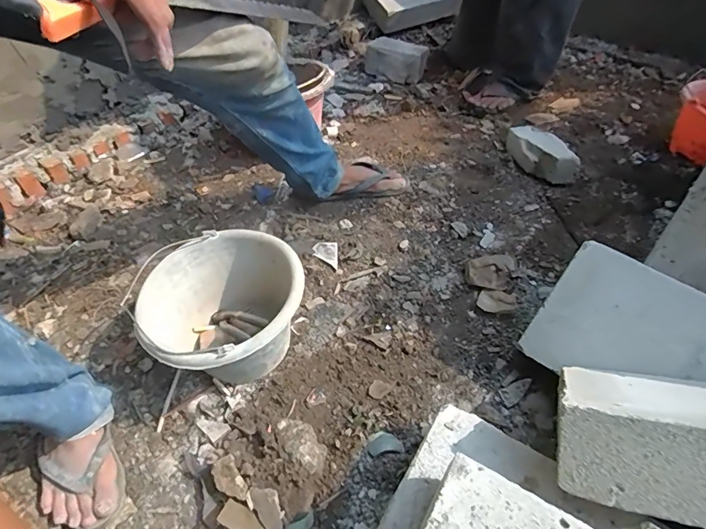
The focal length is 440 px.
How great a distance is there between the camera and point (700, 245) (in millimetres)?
684

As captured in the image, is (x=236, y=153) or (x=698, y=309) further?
(x=236, y=153)

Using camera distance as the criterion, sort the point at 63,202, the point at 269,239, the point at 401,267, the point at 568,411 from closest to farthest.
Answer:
1. the point at 568,411
2. the point at 269,239
3. the point at 401,267
4. the point at 63,202

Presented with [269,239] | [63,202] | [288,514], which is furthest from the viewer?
[63,202]

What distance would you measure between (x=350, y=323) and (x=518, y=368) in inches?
11.43

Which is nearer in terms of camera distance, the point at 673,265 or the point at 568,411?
the point at 568,411

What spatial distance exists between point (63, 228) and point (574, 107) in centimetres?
145.3

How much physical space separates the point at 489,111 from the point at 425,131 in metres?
0.23

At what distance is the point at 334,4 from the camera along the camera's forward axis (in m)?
1.67

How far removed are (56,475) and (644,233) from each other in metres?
1.16

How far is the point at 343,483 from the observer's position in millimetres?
632

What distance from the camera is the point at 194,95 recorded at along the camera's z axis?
63.8cm

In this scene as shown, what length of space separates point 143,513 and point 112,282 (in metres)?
0.47

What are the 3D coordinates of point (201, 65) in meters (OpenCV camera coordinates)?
(-0.198, -0.259, 0.563)

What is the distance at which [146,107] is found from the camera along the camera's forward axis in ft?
4.22

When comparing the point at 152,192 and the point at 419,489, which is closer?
the point at 419,489

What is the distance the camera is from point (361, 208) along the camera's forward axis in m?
1.02

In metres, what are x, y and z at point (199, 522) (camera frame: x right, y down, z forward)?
(-0.216, 0.360, 0.614)

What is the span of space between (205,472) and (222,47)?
23.73 inches

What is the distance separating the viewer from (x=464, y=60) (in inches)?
58.69

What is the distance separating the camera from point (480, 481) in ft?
1.46

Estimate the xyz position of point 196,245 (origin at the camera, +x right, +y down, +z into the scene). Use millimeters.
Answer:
(-268, -32, 743)

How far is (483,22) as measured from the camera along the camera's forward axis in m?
1.30
